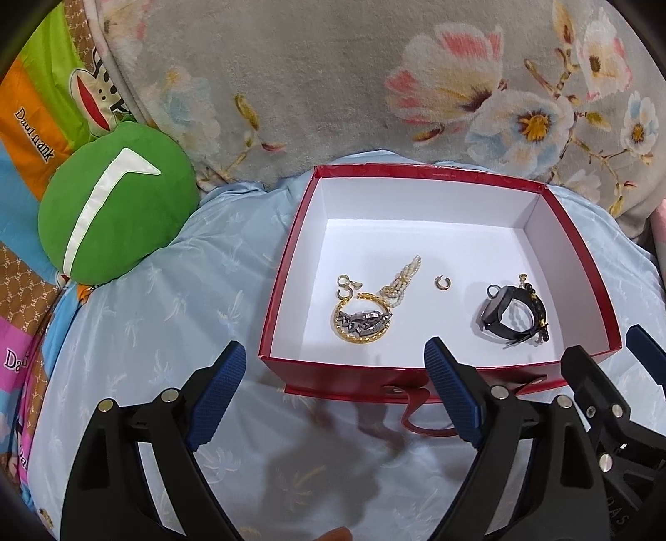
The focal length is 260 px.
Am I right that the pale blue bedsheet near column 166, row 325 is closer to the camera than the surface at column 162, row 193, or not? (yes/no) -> Yes.
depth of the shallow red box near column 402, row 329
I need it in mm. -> 252 millimeters.
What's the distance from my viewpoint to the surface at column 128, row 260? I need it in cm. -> 35.3 centimeters.
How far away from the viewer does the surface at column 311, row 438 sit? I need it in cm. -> 18.9 centimeters.
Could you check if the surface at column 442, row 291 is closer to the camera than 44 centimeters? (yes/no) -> Yes.
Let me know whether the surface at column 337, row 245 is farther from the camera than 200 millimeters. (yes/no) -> Yes.
